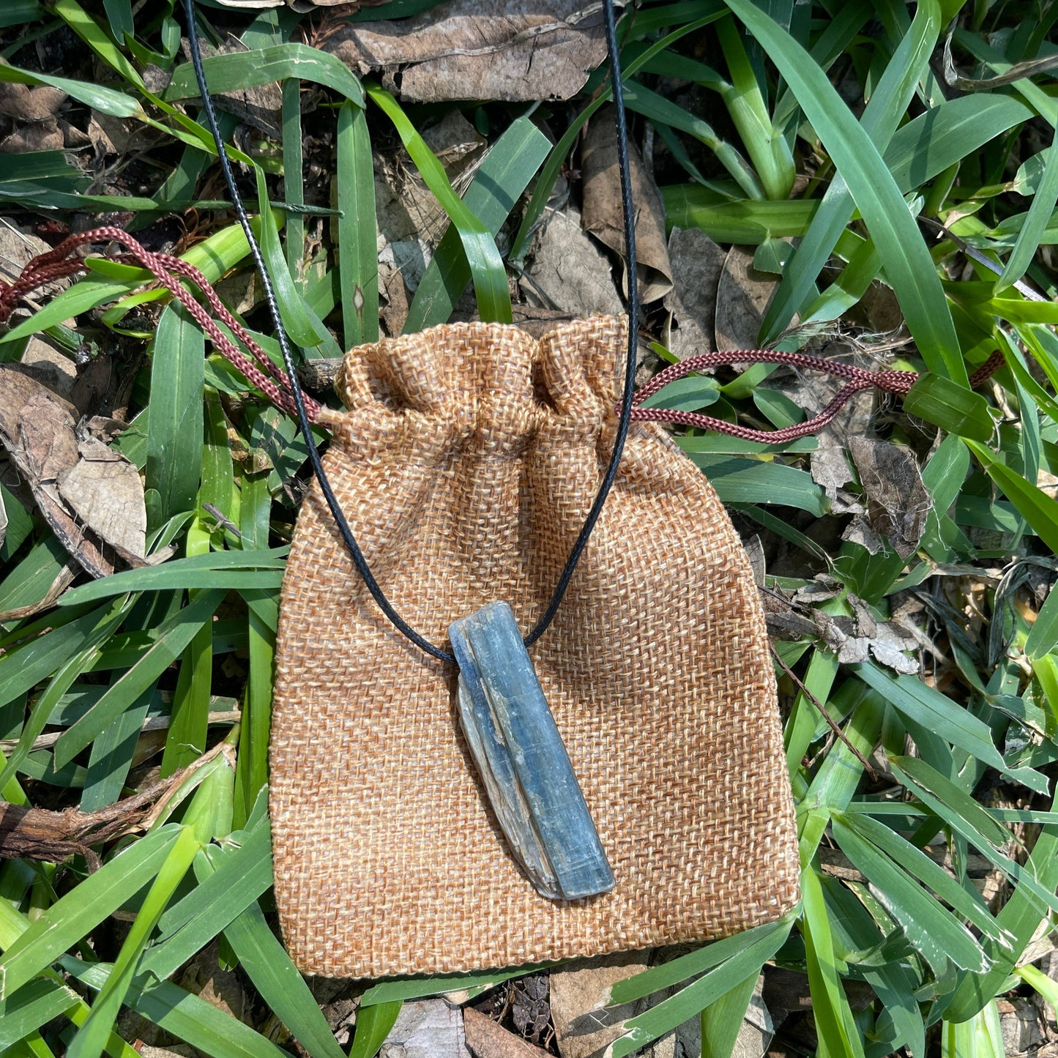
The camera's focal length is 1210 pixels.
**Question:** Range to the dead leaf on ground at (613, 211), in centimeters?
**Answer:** 23.3 centimeters

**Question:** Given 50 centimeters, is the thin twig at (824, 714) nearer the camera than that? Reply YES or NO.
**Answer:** YES

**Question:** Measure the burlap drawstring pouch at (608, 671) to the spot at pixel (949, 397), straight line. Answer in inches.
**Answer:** 3.1 inches

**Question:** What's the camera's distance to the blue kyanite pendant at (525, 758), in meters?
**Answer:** 0.212 meters

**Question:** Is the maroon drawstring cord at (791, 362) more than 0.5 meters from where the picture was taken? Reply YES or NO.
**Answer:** NO

